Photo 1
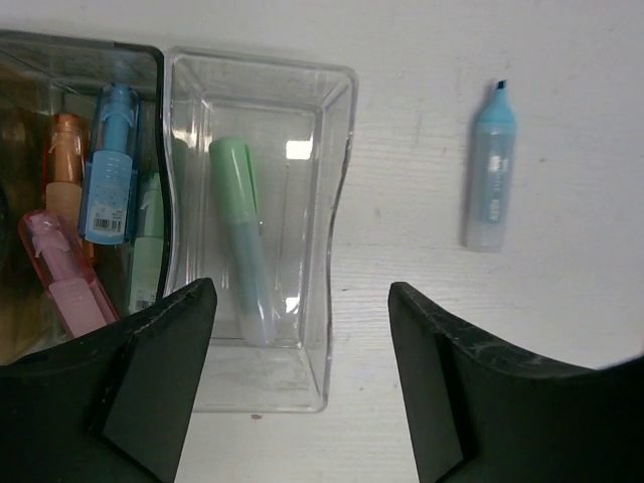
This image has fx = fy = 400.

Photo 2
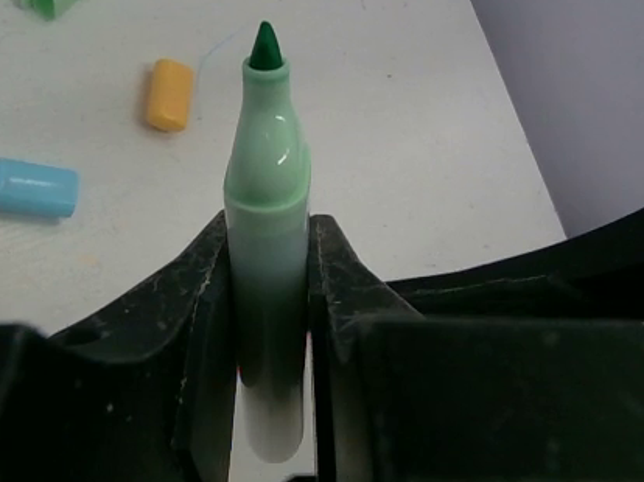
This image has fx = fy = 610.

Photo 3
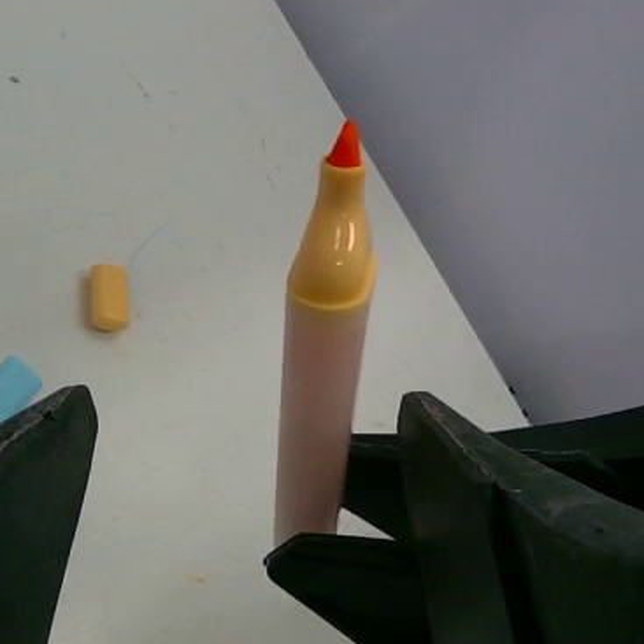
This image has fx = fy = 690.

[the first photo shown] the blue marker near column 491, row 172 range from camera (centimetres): 23.6
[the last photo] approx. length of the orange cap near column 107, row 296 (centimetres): 4.3
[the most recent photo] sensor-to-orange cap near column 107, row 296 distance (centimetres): 41.7
